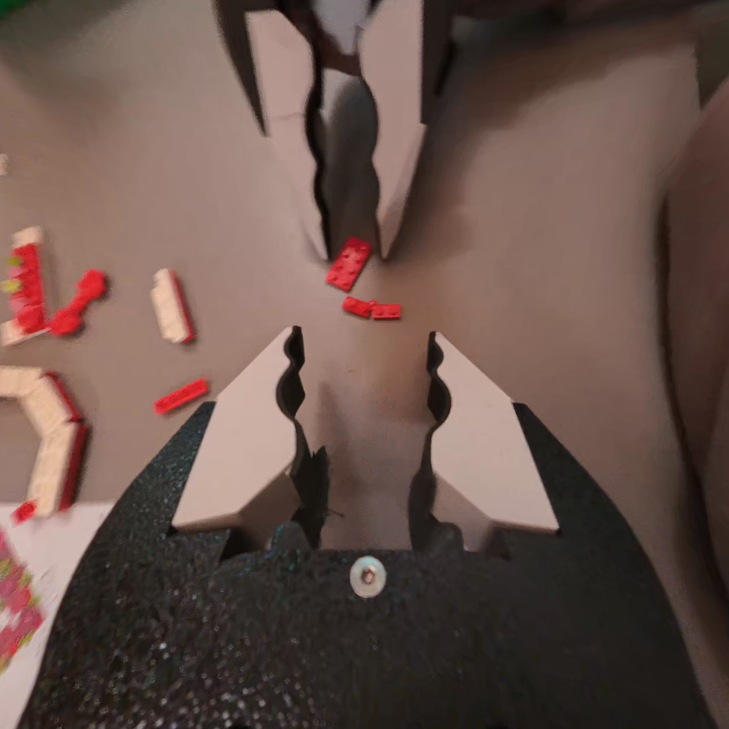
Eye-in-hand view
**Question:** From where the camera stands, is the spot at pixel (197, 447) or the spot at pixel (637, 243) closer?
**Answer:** the spot at pixel (197, 447)

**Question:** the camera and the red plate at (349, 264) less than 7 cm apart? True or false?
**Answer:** false

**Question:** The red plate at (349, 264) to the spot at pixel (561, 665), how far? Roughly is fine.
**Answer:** about 18 cm

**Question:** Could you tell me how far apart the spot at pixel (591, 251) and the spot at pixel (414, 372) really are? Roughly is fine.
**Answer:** about 12 cm

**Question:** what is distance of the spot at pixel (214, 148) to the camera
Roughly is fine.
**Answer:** about 22 cm

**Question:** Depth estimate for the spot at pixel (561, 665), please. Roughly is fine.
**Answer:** about 4 cm

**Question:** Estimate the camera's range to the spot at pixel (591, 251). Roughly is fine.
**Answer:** about 17 cm

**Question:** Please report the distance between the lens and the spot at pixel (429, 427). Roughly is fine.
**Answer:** about 16 cm

